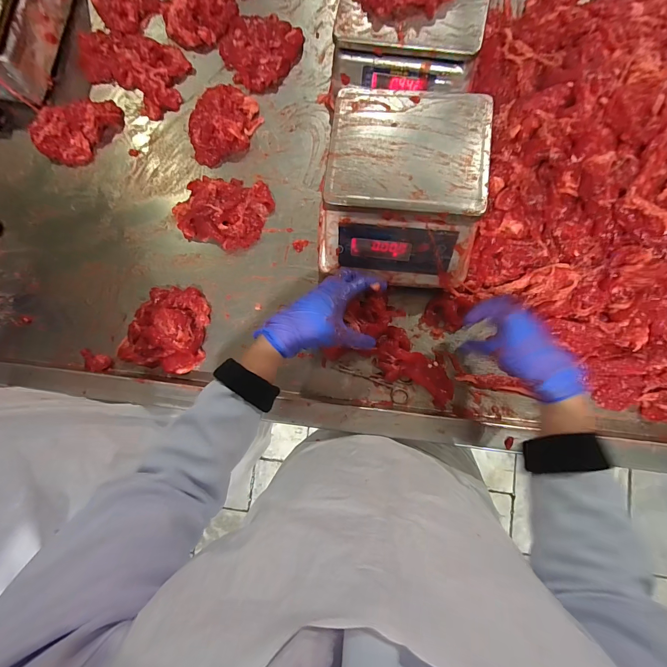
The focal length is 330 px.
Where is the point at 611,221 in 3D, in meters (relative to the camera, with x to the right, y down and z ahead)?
(0.385, -0.155, 0.459)

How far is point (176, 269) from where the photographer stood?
59.7cm

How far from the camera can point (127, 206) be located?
617 mm

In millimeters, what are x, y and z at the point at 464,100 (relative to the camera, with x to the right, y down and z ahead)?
(172, -306, 435)

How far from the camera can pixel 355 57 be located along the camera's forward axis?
1.735 ft

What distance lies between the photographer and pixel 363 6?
498 millimetres

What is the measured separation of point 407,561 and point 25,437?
42.3 cm

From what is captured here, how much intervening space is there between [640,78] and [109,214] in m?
0.861

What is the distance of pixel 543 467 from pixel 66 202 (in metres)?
0.876

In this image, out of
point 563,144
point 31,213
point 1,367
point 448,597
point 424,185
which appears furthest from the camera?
point 31,213

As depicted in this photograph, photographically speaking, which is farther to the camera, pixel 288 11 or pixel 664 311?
pixel 288 11

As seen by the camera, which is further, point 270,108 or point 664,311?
point 270,108

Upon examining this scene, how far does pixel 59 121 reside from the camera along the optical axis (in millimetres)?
613

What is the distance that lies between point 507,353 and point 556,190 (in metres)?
0.281

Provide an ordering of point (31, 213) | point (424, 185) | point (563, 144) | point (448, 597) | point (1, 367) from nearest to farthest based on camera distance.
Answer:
point (448, 597) → point (424, 185) → point (563, 144) → point (1, 367) → point (31, 213)

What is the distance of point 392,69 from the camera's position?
1.730 feet

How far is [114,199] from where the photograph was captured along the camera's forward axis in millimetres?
623

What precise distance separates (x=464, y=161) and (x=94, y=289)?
2.100 ft

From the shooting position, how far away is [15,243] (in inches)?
24.52

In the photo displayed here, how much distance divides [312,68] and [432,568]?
77.4 cm

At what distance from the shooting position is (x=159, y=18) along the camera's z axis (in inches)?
25.68

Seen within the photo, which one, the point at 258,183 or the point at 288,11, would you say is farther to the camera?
the point at 288,11

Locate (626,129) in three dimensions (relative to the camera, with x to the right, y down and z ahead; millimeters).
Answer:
(388, -270, 438)
